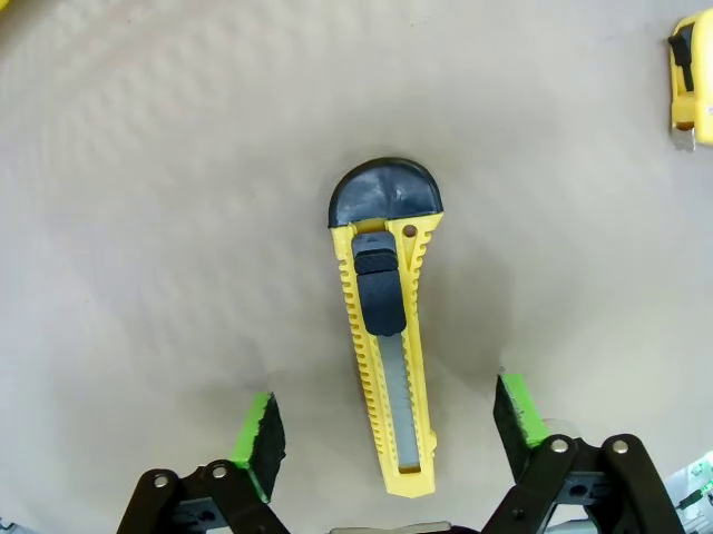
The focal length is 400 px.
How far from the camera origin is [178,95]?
0.131 m

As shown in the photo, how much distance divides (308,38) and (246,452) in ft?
0.432

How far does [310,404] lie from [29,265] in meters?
0.162

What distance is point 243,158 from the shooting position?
136 mm

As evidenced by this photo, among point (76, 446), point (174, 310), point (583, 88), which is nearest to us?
point (583, 88)

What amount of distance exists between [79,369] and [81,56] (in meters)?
0.157

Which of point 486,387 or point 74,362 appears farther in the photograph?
point 74,362

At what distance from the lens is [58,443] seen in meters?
0.202

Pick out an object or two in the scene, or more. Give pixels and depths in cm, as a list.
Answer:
- yellow-and-black utility knife [386,334]: 13.5 cm

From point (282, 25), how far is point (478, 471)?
0.663ft

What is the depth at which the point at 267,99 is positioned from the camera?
0.422 feet

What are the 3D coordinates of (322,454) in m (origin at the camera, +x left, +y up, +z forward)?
(0.015, -0.084, 0.172)

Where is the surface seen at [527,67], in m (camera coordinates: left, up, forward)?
(-0.059, 0.069, 0.116)

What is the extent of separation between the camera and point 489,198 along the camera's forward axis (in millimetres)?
131

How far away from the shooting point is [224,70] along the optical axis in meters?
0.127

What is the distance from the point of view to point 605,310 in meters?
0.138

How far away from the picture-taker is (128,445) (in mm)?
189

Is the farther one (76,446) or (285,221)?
(76,446)
